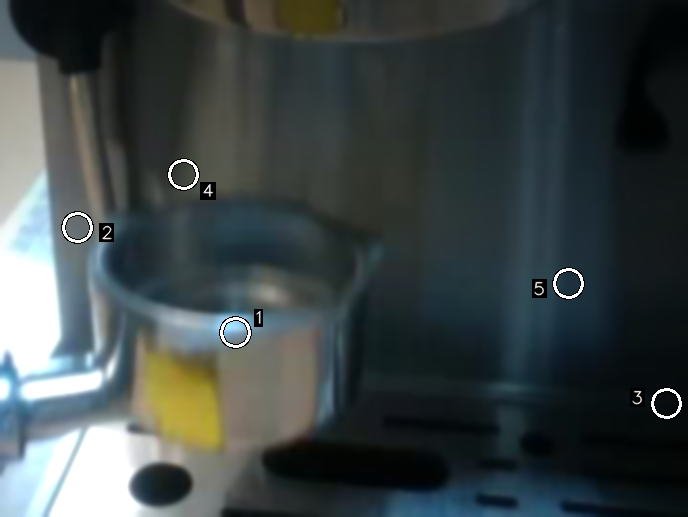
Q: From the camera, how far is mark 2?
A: 37 cm from the camera.
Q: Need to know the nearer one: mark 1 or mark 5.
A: Mark 1 is closest.
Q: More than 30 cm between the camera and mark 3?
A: yes
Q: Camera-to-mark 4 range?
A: 35 cm, roughly.
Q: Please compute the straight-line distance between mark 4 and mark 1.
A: Straight line: 11 cm.
